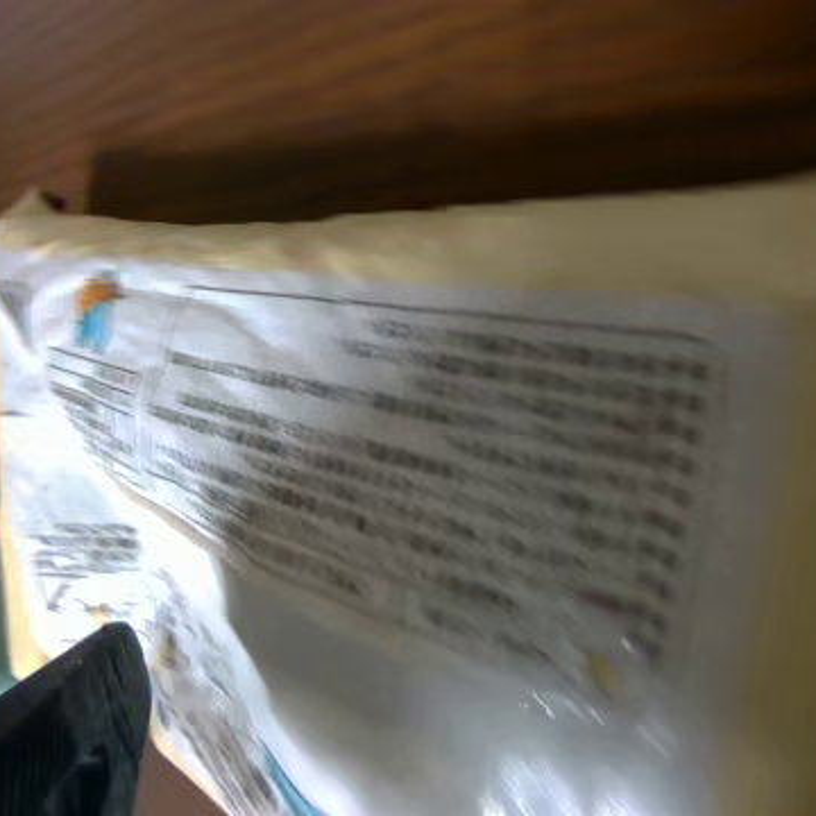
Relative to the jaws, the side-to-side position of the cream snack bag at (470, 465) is 0.003 m right.
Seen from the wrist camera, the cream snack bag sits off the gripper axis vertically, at 0.032 m up.
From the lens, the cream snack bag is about 0.080 m away.
